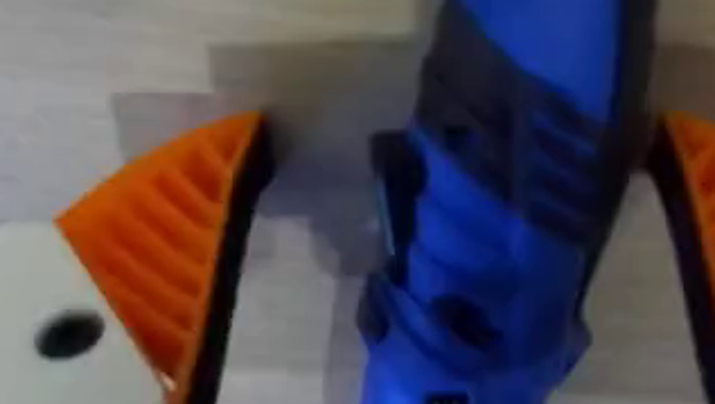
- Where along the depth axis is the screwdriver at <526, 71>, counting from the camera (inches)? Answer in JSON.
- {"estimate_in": 6.2}
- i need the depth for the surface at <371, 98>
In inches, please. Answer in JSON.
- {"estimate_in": 7.9}
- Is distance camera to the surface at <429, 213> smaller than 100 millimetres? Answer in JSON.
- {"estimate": false}
